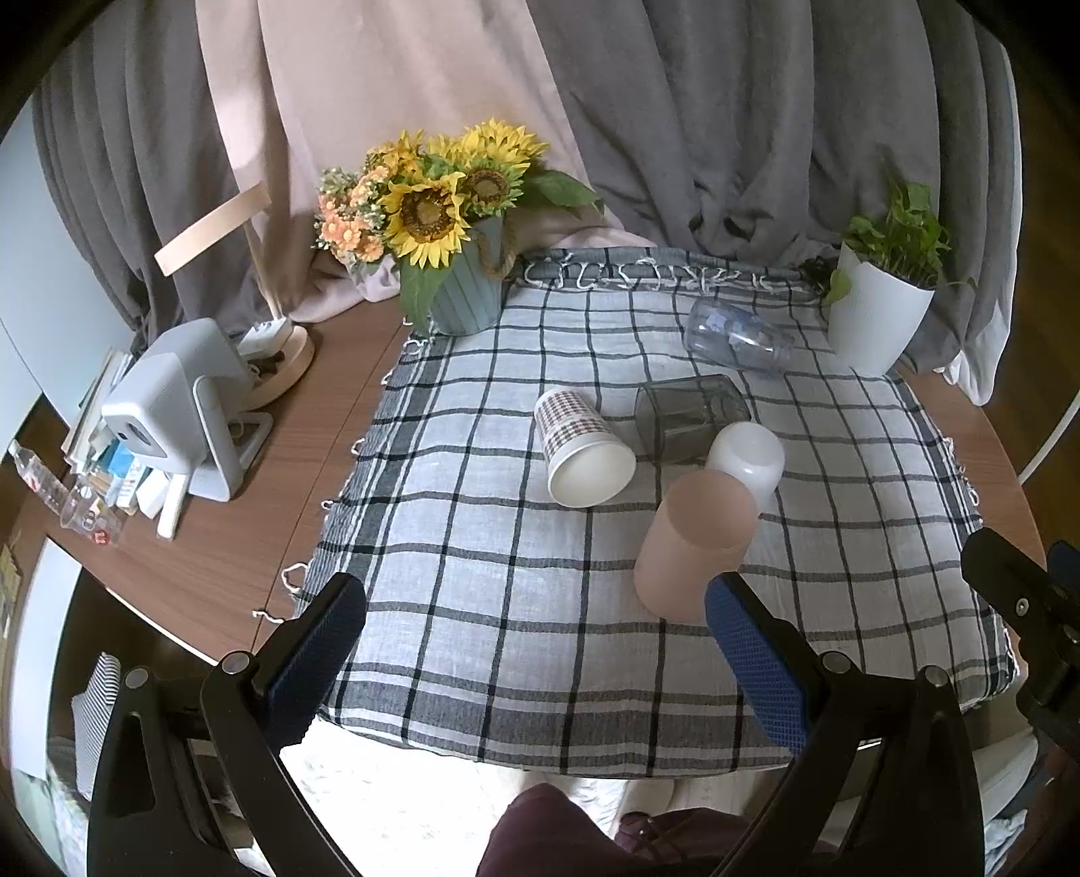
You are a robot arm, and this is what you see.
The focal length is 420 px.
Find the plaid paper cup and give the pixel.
<584, 445>

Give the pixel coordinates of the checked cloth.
<472, 573>

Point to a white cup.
<746, 459>

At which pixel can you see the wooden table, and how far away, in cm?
<223, 546>, 36.9 centimeters

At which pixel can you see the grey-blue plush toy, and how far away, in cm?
Can't see any grey-blue plush toy.

